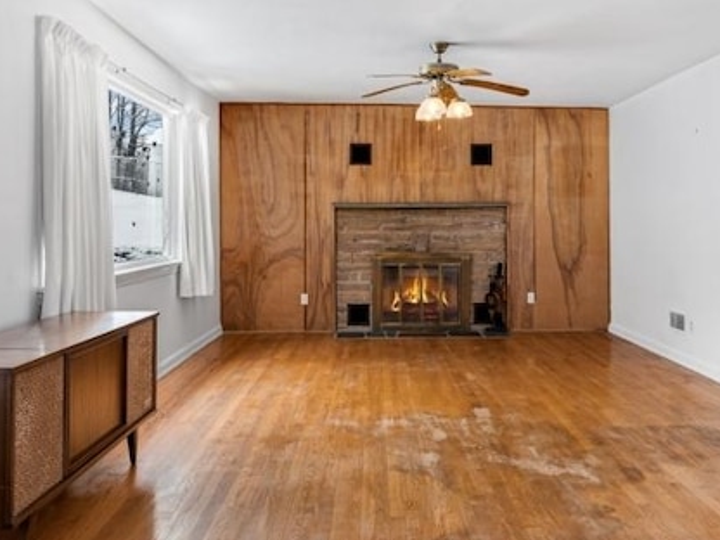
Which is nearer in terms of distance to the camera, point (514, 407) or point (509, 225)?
point (514, 407)

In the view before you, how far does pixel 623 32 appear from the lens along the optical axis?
431cm

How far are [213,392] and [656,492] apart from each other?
309cm

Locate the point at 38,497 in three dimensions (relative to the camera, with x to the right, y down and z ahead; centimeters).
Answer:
(-112, 80, 241)

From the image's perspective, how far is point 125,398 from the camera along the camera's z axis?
321 cm

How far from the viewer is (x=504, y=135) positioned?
23.3 feet

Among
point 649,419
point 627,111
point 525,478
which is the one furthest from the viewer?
point 627,111

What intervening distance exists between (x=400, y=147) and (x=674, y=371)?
3.65 meters

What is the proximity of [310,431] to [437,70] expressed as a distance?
2.61 m

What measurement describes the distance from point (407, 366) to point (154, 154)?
2.78 metres

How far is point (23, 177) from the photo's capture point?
10.8 feet

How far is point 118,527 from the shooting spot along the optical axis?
8.83 feet

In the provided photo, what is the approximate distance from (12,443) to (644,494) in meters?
2.49

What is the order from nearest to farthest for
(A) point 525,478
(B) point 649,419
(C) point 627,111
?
1. (A) point 525,478
2. (B) point 649,419
3. (C) point 627,111

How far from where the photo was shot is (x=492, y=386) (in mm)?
4769

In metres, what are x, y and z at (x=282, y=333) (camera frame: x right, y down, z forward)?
(-0.83, 0.69, 7.26)

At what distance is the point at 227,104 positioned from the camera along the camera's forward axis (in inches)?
283

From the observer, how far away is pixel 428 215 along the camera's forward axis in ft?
23.6

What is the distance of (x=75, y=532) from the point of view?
266cm

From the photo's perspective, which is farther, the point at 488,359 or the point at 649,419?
the point at 488,359

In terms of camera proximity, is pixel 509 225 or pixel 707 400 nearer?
pixel 707 400

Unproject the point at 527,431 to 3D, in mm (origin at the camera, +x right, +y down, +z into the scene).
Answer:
(968, 935, 3686)

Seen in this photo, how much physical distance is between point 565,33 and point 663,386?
267cm
